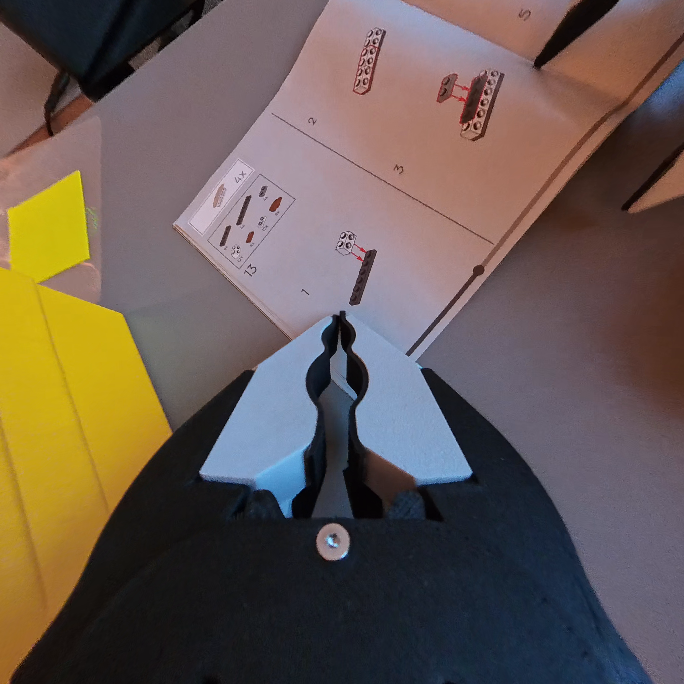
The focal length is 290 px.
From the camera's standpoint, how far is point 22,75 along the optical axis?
26.0 cm

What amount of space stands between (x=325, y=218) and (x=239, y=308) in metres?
0.073

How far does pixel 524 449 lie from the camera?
12.6cm

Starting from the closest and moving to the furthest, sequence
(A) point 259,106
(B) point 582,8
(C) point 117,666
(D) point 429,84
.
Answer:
(C) point 117,666
(B) point 582,8
(D) point 429,84
(A) point 259,106

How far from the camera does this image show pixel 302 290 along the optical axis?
164 millimetres

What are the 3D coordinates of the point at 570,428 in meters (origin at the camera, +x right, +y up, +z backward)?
(0.098, -0.037, -0.123)

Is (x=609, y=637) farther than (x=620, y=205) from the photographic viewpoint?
No

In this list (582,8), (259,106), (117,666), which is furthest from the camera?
(259,106)

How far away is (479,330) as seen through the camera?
0.138 metres

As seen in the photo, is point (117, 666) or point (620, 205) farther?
point (620, 205)

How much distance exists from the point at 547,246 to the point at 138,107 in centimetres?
29.5

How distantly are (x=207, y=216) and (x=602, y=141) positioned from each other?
8.55 inches

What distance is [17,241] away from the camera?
0.759 feet

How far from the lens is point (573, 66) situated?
14.0cm

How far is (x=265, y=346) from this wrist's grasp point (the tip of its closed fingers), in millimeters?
48

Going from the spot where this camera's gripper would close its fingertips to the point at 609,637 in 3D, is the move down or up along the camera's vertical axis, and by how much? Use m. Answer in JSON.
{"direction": "down", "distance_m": 0.058}

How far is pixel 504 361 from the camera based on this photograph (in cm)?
13.3

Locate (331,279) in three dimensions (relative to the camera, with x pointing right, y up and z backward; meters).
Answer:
(-0.006, 0.035, -0.160)

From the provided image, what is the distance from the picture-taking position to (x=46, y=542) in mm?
93

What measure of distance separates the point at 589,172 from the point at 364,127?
0.115m

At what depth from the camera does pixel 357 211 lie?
161 millimetres

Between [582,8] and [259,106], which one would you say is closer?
[582,8]

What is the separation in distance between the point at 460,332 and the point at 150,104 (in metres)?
0.275

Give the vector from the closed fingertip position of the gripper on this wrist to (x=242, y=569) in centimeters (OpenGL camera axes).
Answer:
(-1.6, -5.2, 10.6)

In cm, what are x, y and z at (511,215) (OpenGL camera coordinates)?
(8.2, 6.1, -13.9)

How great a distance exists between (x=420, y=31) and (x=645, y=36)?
105mm

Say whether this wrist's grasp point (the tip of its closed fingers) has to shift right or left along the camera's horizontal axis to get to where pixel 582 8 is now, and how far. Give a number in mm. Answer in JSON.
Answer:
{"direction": "right", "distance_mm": 98}
